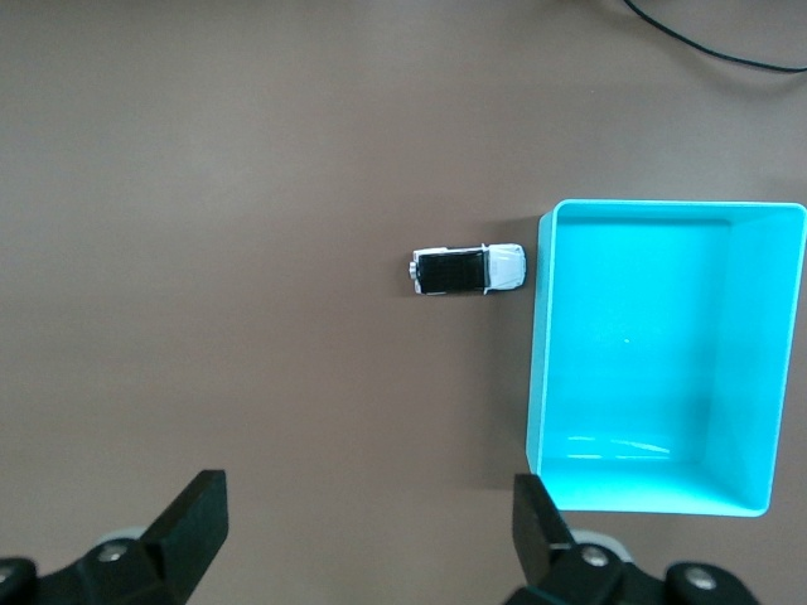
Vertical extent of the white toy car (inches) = 1.7
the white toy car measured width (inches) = 1.8
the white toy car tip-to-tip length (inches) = 5.1
